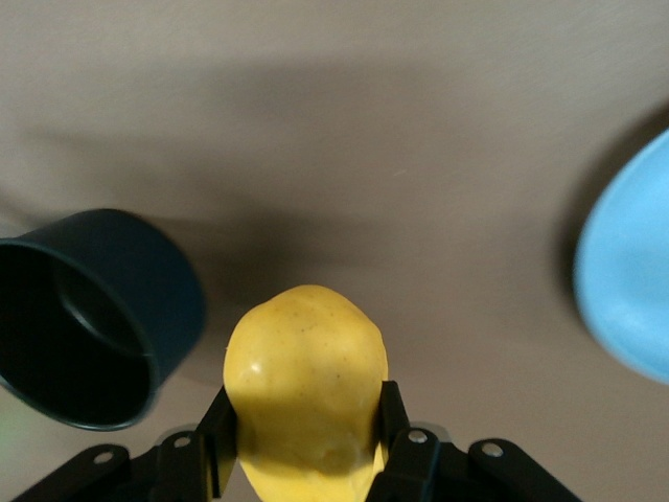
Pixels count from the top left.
Could you estimate how far the pot at x=156, y=303 is from the camera? Reply in plain English.
The range from the camera to the pot at x=156, y=303 is 11.3 inches.
Could you estimate how far the potato at x=303, y=377 is from the camera? Reply in plain English.
The range from the camera to the potato at x=303, y=377 is 5.0 inches.
Could you estimate how far the surface at x=134, y=47 is from the camera? Reply in plain English.
The range from the camera to the surface at x=134, y=47 is 10.8 inches.
Could you estimate how far the surface at x=181, y=473 is from the camera? Reply in plain English.
The range from the camera to the surface at x=181, y=473 is 3.8 inches.
Could you estimate how far the surface at x=538, y=255 is from the camera? Reply in plain English.
The range from the camera to the surface at x=538, y=255 is 10.8 inches.
Could you estimate how far the surface at x=632, y=238 is from the camera? Reply in plain English.
The range from the camera to the surface at x=632, y=238 is 9.7 inches.
What's the z-distance of the surface at x=497, y=263 from the camera? Reply in plain English.
The surface at x=497, y=263 is at a depth of 11.2 inches.
